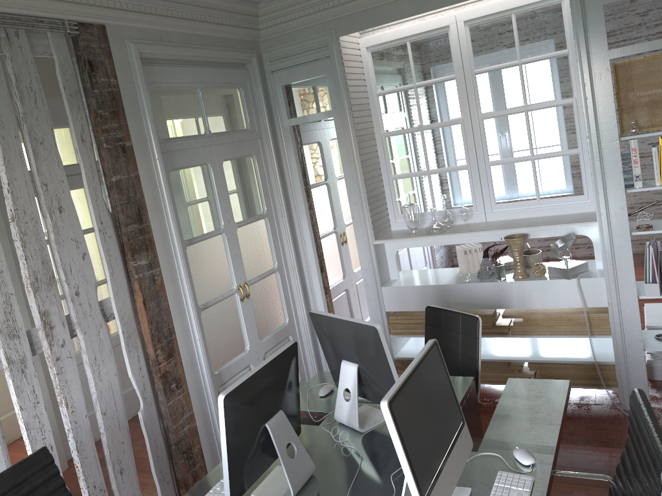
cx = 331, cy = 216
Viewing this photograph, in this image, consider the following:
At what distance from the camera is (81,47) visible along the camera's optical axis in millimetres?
2872

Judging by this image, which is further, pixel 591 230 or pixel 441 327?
pixel 591 230

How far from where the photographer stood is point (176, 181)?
11.3 feet

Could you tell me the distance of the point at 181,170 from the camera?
137 inches

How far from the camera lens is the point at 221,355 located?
11.9 ft

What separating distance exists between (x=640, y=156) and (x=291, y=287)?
15.2 ft

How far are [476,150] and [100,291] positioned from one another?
6863 millimetres

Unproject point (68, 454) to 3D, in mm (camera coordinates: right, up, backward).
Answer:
(-1960, -1779, -4269)

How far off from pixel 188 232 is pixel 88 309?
83cm

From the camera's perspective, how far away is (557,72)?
3.70 m

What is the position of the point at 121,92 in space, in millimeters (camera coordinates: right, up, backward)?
(-1120, 663, -3056)

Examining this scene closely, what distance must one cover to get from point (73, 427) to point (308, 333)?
2033mm

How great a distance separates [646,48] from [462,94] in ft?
3.83

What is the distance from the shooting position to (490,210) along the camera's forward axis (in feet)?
13.3

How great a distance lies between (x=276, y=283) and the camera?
13.9ft

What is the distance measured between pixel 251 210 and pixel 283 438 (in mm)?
2167

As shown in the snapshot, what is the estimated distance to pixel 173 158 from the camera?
3.41 metres

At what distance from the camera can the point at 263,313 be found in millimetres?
4065

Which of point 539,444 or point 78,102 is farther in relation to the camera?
point 78,102

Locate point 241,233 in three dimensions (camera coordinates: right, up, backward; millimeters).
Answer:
(-616, -120, -3936)

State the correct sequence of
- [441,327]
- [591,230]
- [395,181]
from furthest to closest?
[395,181] → [591,230] → [441,327]

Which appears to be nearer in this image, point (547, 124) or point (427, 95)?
point (547, 124)

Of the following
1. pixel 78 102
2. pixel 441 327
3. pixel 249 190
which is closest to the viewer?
pixel 78 102
